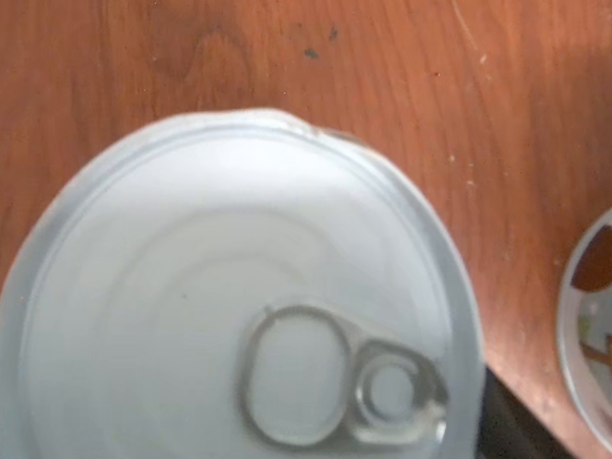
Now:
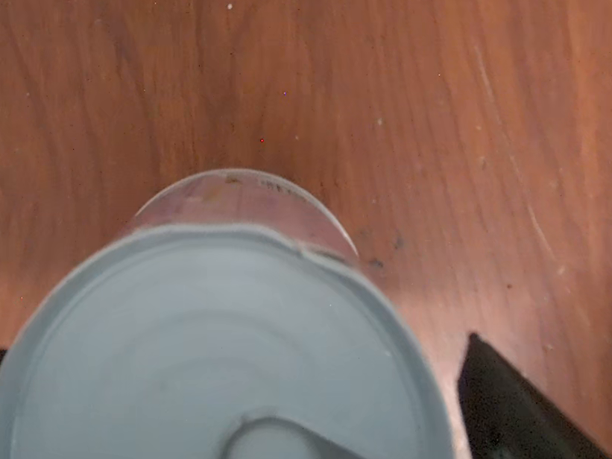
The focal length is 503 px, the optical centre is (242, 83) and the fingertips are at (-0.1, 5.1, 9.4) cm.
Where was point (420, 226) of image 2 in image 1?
[352, 17]
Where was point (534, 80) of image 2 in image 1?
out of view
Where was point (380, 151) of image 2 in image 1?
out of view
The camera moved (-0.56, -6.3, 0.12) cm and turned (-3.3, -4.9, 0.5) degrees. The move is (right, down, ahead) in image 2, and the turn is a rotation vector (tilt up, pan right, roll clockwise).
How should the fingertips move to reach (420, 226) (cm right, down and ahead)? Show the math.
Same point in image 1: (352, 17)
Lens distortion: small
With the camera's turn undone = (352, 17) rotated by (3.3, 4.9, -0.5) degrees = (399, -16)
Shift in y = -16 - 226 = -242 px
Pixels from centre = -16 - 83 = -99 px
Depth = (focal length * move down - pixels from centre * move ahead) / shift = (503 * (-6.3) - (-99) * 0.12) / (-242) = (-3168.9 - (-11.88)) / (-242) = -3157.02 / (-242) = 13.0 cm
Right of the camera ≈ 4.6 cm
Down from the camera ≈ 3.5 cm
Offset = (right, down, depth) - fingertips = (4.6, 3.5, 13.0) - (-0.1, 5.1, 9.4) = (4.7, -1.6, 3.6) cm
Between the fingers? no
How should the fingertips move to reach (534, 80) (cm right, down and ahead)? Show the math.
Same point in image 1: out of view, so can't triangulate
Estimated depth ≈ 13.9 cm
Right of the camera = (x - centre x) * depth / focal length = (534 - 242) * 13.9 / 503 = 8.1 cm
Down from the camera = (y - centre y) * depth / focal length = (80 - 83) * 13.9 / 503 = -0.1 cm
Offset = (right, down, depth) - fingertips = (8.1, -0.1, 13.9) - (-0.1, 5.1, 9.4) = (8.2, -5.2, 4.5) cm
Between the fingers? no
